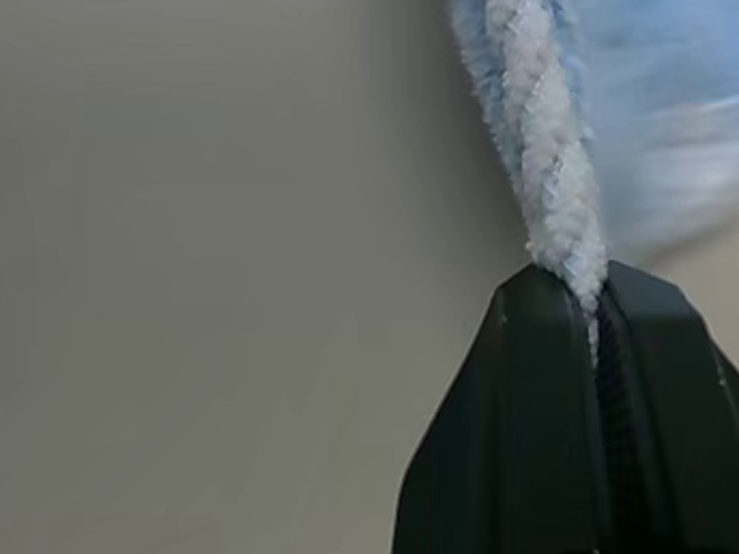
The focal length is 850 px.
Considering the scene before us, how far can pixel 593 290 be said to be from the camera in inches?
3.23

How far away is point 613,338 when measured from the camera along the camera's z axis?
7.4cm

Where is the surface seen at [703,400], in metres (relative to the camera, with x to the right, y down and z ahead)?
(0.027, 0.010, 0.066)

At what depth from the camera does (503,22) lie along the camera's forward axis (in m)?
0.086

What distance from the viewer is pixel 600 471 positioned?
0.213 feet

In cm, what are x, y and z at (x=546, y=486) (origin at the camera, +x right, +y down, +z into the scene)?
(1.3, 1.5, 6.2)

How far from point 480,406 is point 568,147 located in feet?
0.102

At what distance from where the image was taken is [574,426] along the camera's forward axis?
6.6 centimetres

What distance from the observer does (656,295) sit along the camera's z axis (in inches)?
3.11

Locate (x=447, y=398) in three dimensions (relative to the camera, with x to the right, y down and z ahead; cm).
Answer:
(0.7, 1.0, 7.4)

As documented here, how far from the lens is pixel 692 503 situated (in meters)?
0.060

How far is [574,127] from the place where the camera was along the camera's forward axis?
0.285ft

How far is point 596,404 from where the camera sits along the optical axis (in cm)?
7.0
